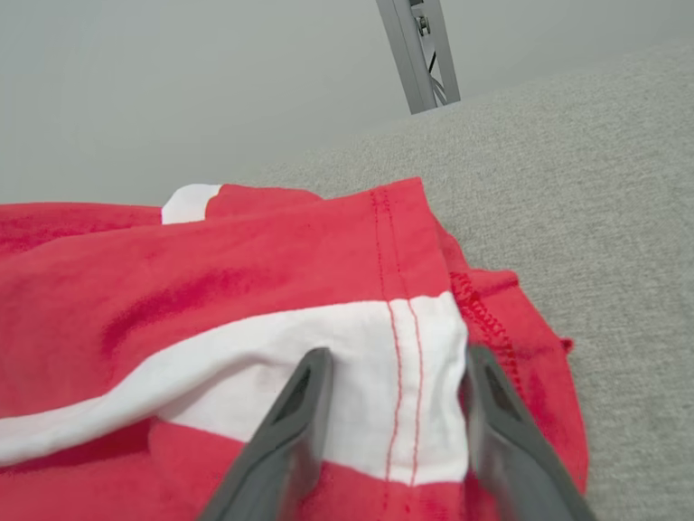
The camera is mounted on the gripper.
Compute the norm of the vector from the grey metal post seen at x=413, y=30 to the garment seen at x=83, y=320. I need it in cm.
About 48.3 cm

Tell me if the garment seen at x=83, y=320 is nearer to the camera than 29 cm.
Yes

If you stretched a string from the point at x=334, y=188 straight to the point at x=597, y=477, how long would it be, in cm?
About 18.6 cm

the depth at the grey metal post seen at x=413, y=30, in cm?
About 51.1 cm

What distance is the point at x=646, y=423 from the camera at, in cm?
About 9.2 cm

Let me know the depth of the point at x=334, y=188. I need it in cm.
About 24.3 cm

